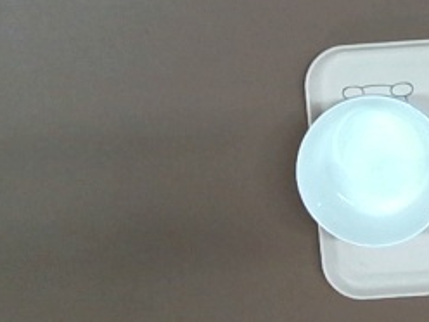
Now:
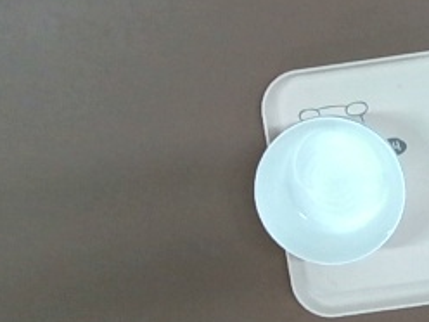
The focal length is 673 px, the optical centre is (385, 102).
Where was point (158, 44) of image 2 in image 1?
[202, 8]
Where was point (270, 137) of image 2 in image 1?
[313, 112]
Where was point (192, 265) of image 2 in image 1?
[221, 237]
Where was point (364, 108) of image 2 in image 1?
[409, 89]
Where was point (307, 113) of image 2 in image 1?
[350, 90]
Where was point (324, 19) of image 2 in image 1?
out of view
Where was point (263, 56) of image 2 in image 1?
[310, 28]
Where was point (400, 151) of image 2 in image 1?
out of view
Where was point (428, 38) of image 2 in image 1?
out of view
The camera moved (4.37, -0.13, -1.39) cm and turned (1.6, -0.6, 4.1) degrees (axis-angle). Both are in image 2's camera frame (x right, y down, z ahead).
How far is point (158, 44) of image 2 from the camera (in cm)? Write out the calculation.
Same point in image 1: (202, 8)
Lens distortion: small
Corrected for the turn = (202, 8) rotated by (-1.6, 0.6, -4.1) degrees = (205, 40)
Disparity in x = 205 - 158 = 47 px
Pixels from centre = 205 - 385 = -180 px
Depth = (focal length * move right - pixels from centre * move ahead) / disparity = (673 * 4.37 - (-180) * (-1.39)) / 47 = (2941.01 - 250.2) / 47 = 2690.81 / 47 = 57.3 cm
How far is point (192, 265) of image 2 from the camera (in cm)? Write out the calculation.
Same point in image 1: (221, 237)
Lens distortion: small
Corrected for the turn = (221, 237) rotated by (-1.6, 0.6, -4.1) degrees = (238, 268)
Disparity in x = 238 - 192 = 46 px
Pixels from centre = 238 - 385 = -147 px
Depth = (focal length * move right - pixels from centre * move ahead) / disparity = (673 * 4.37 - (-147) * (-1.39)) / 46 = (2941.01 - 204.33) / 46 = 2736.68 / 46 = 59.5 cm
